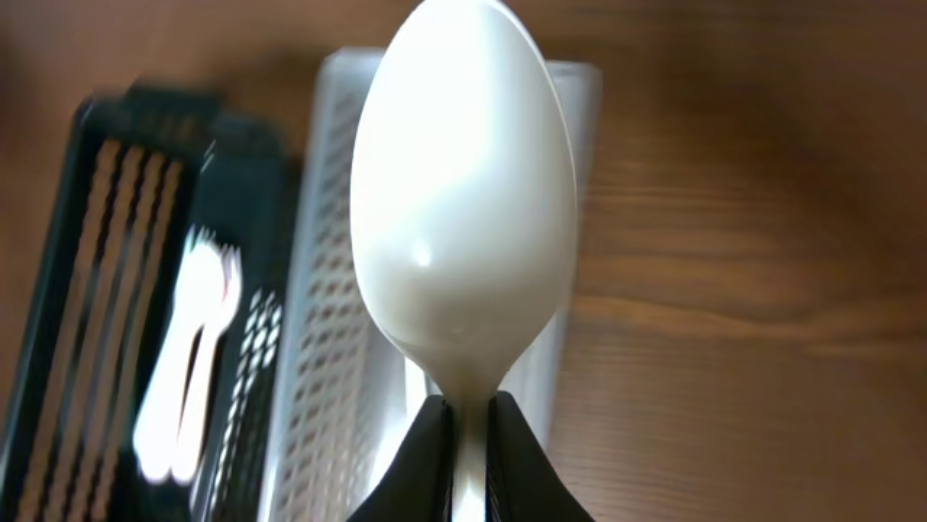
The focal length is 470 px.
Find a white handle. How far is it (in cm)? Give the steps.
Position in the image: (197, 393)
Edge pixels: (181, 483), (212, 328)
Size in pixels = sqrt((212 - 181)^2 + (483 - 328)^2) = 158 px
Actual size ≈ 10.9 cm
Depth = focal length * actual size / size in pixels = 470 * 10.9 / 158 = 32.4 cm
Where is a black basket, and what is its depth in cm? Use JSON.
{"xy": [175, 166], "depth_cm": 30.1}
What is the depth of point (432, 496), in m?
0.061
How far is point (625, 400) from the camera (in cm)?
27.7
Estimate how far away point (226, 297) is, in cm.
31.7
